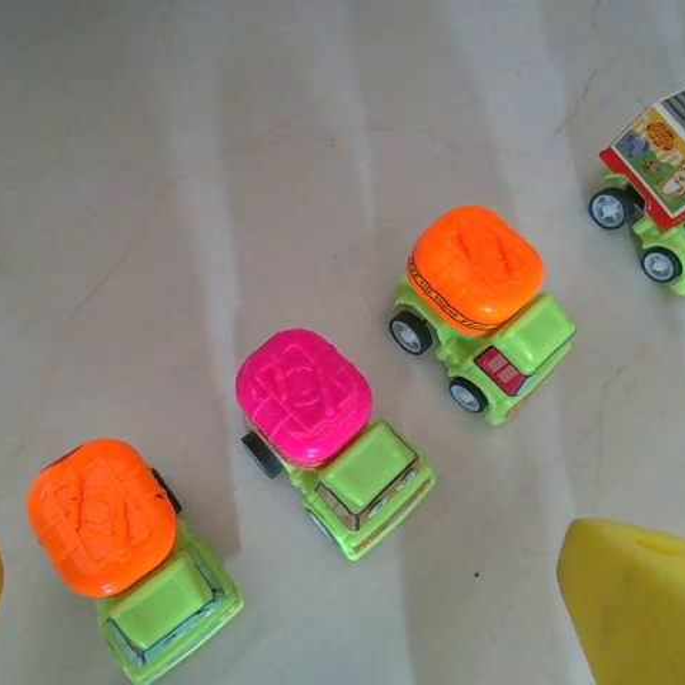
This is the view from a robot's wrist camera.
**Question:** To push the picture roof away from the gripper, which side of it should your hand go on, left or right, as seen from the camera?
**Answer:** left

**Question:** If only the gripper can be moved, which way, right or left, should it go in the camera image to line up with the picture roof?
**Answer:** right

